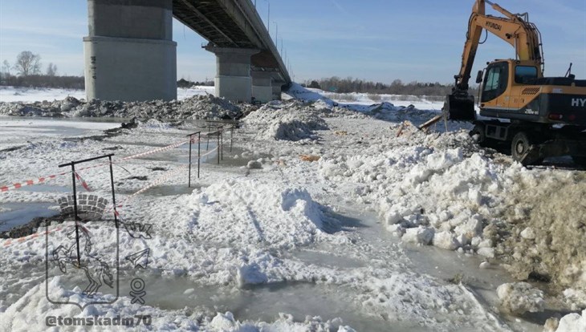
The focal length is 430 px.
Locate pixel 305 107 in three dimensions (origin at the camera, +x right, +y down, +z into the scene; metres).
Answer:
(1.21, -5.74, 42.00)

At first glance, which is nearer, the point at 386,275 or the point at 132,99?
the point at 386,275

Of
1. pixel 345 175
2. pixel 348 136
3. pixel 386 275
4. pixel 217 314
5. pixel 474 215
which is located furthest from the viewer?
pixel 348 136

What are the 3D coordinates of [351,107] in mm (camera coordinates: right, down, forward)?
(7263, -7363, 53906)

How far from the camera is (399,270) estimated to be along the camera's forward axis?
5551mm

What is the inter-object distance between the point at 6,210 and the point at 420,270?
677 centimetres

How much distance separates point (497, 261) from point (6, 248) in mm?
6509

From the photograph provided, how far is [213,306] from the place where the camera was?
443 centimetres

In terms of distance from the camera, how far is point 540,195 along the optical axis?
6.89m

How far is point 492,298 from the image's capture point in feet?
16.0

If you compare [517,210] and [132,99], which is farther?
[132,99]

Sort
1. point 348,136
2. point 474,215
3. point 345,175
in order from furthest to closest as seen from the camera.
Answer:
point 348,136
point 345,175
point 474,215

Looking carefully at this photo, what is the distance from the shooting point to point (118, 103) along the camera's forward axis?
29688mm

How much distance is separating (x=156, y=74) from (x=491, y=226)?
2962 centimetres

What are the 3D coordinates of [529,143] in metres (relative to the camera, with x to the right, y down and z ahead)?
(6.53, -0.63, 11.92)

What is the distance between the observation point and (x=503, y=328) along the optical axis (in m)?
4.24

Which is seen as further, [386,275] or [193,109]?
[193,109]

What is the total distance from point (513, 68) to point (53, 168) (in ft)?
42.7

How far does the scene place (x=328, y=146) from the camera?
58.3ft

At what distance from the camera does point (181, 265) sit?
532 centimetres

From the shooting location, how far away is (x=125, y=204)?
790 centimetres

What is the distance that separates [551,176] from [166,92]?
2981 centimetres

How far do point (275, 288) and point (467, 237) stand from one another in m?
3.15
